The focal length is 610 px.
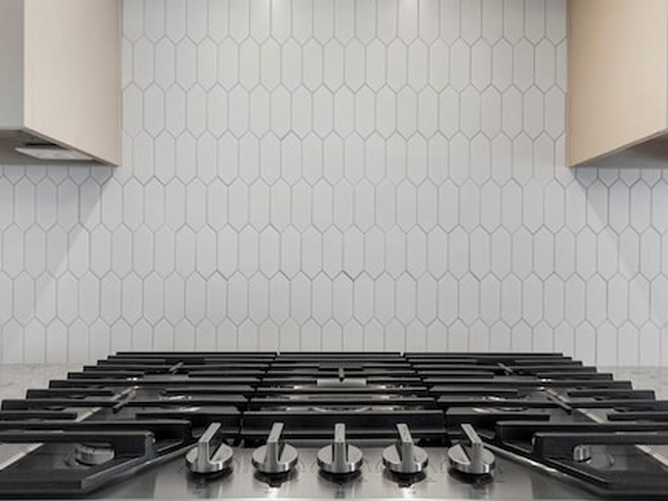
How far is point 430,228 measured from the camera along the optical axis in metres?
1.32

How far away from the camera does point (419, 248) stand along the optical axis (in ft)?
4.31

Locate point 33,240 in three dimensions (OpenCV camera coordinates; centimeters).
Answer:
(-65, -2, 131)

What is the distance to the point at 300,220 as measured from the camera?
1.32 metres

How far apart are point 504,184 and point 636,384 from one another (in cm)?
48

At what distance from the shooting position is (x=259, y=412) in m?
0.79

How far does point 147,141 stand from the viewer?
1321 millimetres

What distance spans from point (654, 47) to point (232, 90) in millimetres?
813

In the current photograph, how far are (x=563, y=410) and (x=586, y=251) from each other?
0.56 meters

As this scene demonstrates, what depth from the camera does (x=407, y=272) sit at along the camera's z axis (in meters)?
1.31

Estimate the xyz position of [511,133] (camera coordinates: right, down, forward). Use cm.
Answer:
(38, -25, 131)

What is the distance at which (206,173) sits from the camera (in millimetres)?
1319

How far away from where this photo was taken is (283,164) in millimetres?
1318

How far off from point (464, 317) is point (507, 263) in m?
0.15

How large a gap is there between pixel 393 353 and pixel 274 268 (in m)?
0.31

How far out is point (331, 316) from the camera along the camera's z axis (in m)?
1.31

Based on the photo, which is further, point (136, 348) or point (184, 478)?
point (136, 348)

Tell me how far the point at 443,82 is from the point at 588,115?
31cm

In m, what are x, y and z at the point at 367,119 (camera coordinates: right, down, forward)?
(0.07, -0.28, 1.31)

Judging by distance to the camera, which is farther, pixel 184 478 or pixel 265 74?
pixel 265 74

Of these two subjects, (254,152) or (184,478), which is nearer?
(184,478)
